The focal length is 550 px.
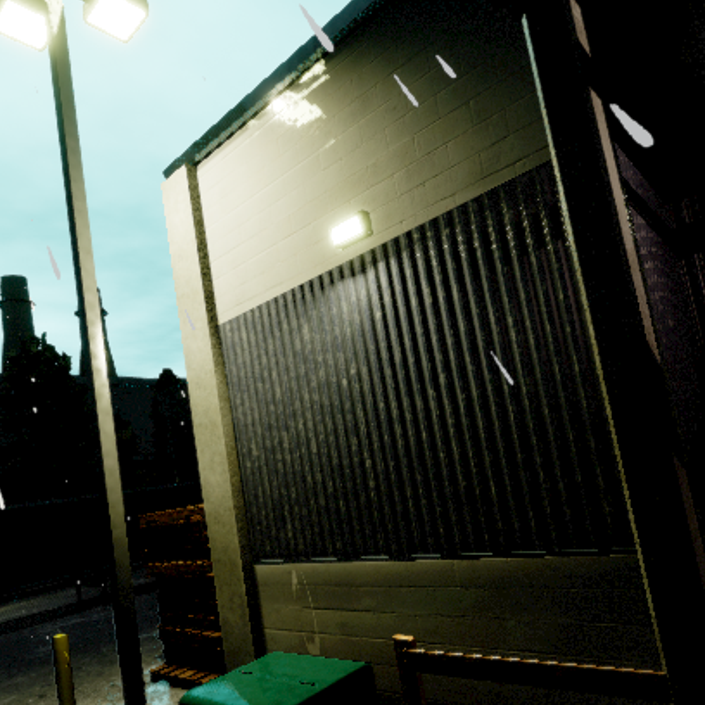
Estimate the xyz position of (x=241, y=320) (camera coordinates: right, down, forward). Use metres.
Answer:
(-1.58, -0.43, 7.91)

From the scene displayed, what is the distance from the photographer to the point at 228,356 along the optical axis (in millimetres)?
8048

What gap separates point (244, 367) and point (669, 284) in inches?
204

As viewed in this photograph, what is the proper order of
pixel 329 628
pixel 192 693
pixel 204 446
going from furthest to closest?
pixel 204 446, pixel 329 628, pixel 192 693

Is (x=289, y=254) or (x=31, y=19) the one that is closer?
(x=289, y=254)

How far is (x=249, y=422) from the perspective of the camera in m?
7.68

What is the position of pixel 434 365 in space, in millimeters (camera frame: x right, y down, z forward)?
(858, 151, 5832)

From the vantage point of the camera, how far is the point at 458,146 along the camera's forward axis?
5843 millimetres

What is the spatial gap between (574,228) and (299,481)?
492 cm

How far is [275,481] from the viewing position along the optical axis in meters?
7.27

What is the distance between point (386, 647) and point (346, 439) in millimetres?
2412

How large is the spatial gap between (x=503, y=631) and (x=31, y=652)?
12245 millimetres

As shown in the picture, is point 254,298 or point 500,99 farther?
point 254,298

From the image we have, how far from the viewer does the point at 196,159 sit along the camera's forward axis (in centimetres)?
867

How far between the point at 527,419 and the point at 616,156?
91.3 inches

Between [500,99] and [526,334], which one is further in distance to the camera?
[500,99]

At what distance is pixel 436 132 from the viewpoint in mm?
6028

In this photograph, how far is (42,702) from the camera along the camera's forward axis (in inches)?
335

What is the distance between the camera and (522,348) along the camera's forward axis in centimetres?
524

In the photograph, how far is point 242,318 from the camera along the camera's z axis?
7888mm

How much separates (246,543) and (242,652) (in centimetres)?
150

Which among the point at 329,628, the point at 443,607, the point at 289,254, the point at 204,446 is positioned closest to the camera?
the point at 443,607

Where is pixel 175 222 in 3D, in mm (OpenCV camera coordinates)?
(-2726, -1973, 8734)
